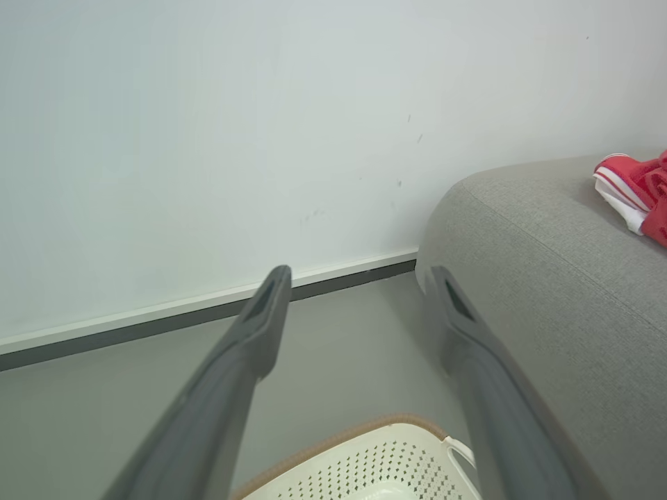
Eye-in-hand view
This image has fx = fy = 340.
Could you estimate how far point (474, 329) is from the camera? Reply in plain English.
It's 7.8cm away.
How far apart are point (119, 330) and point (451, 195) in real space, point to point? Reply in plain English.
64.0cm or so.
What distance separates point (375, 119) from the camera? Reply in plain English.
Depth: 58.5cm.
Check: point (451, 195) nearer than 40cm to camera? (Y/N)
N.
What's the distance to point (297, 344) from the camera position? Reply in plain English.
Depth: 66.0cm.
